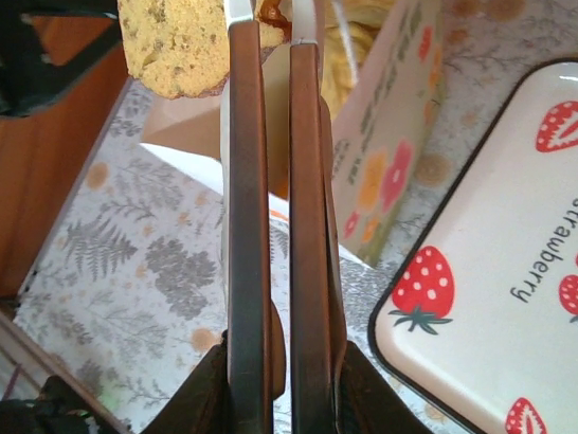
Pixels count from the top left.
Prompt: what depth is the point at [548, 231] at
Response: about 38.9 cm

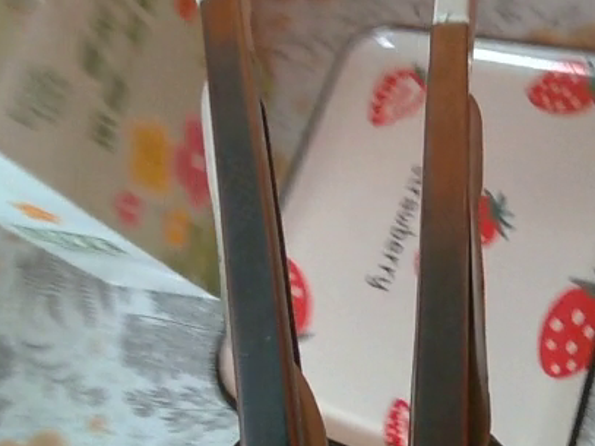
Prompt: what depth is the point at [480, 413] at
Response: about 8.2 cm

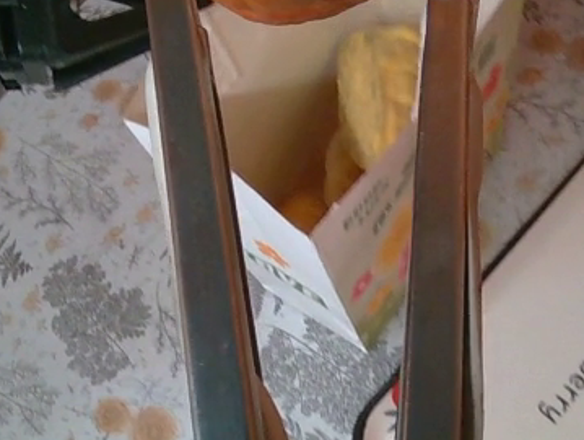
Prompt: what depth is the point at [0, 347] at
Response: about 58.0 cm

